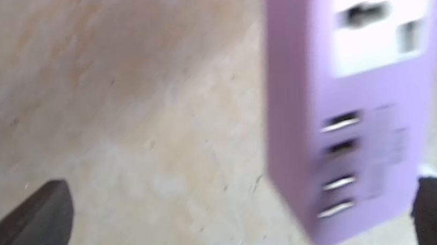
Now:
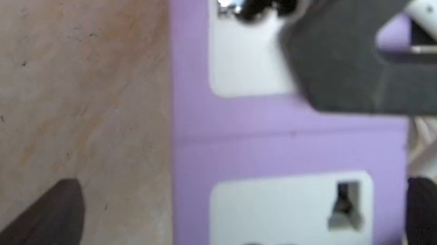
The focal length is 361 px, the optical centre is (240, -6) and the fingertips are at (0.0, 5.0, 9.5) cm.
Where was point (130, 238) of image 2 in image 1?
[140, 105]
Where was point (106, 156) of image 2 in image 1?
[107, 38]
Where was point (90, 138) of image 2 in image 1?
[88, 23]
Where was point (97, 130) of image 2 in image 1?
[95, 16]
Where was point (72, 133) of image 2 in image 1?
[69, 20]
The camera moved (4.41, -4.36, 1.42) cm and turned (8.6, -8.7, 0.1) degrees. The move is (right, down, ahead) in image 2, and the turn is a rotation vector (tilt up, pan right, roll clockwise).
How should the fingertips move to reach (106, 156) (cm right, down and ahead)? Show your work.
Match in image 1: (107, 38)
Lens distortion: small, but non-square pixels can throw off triangulation
Estimated depth ~ 29.6 cm
Right of the camera ~ -11.1 cm
Down from the camera ~ 12.5 cm
From the fingertips = (right, down, depth) - fingertips = (-11.1, 12.5, 29.6) - (0.0, 5.0, 9.5) = (-11.1, 7.5, 20.1) cm
Is that point where the fingertips would close? no
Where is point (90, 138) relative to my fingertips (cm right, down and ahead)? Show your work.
Match in image 1: (88, 23)
Lens distortion: small, but non-square pixels can throw off triangulation
Estimated depth ~ 30.4 cm
Right of the camera ~ -12.8 cm
Down from the camera ~ 11.4 cm
From the fingertips = (right, down, depth) - fingertips = (-12.8, 11.4, 30.4) - (0.0, 5.0, 9.5) = (-12.8, 6.4, 20.9) cm
Is that point where the fingertips would close? no
